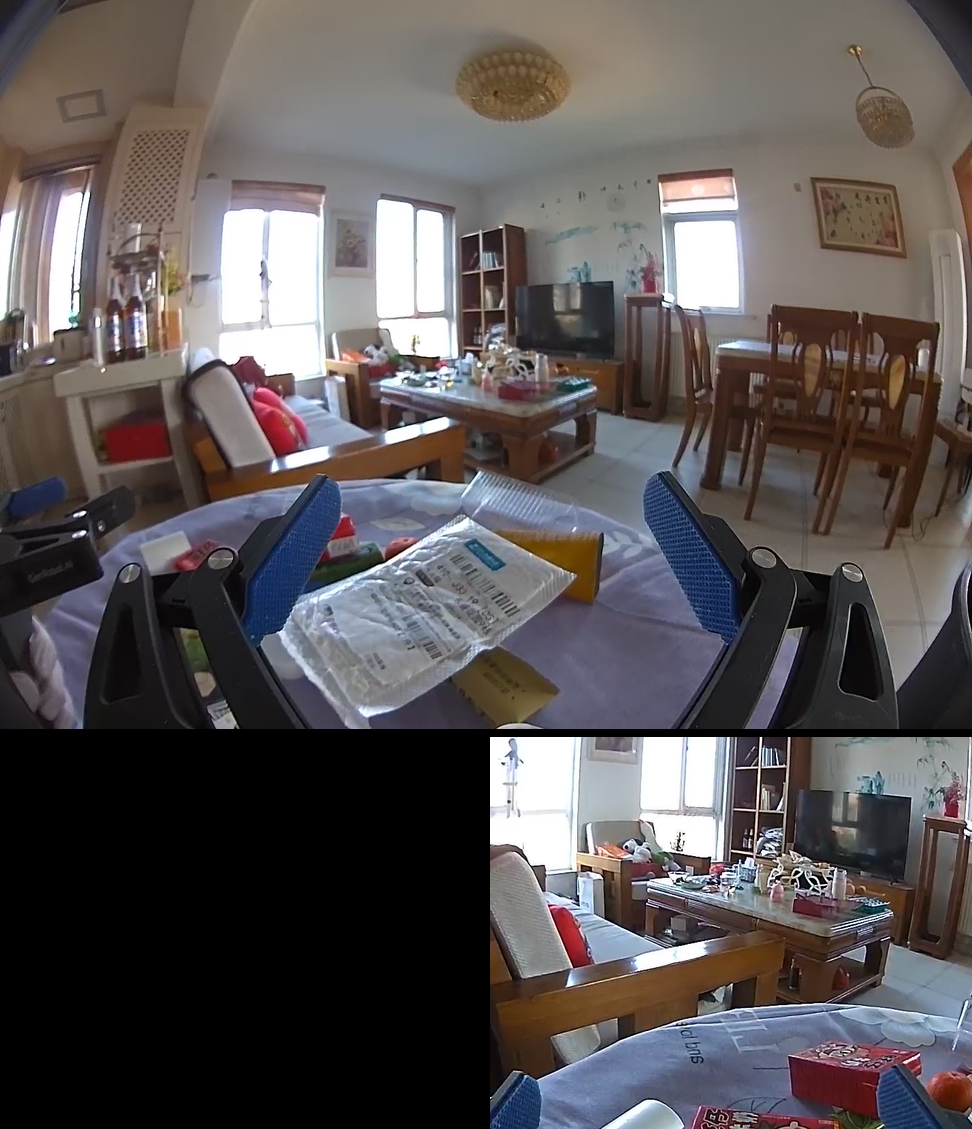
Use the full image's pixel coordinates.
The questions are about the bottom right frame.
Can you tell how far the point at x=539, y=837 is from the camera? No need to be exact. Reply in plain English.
3.2 metres or so.

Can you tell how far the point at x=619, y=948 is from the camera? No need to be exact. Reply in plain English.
1.6 metres or so.

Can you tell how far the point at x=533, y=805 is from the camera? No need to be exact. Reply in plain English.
3.1 metres or so.

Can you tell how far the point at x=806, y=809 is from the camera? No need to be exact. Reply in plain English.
3.9 metres or so.

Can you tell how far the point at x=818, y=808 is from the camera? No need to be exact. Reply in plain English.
3.8 metres or so.

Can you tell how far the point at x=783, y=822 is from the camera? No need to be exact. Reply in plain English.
4.1 metres or so.

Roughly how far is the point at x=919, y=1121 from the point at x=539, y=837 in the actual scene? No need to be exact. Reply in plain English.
3.6 metres

